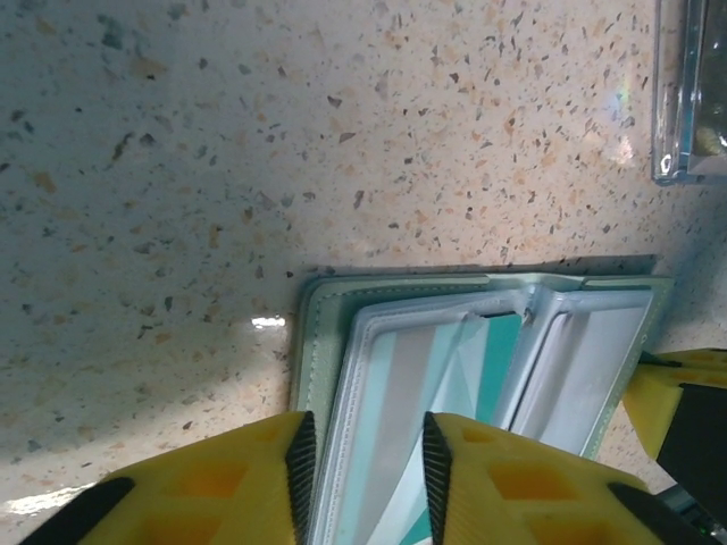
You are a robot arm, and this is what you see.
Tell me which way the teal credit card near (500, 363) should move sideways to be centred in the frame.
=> left
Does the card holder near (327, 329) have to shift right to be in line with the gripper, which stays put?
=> Yes
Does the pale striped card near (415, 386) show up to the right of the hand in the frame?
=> Yes
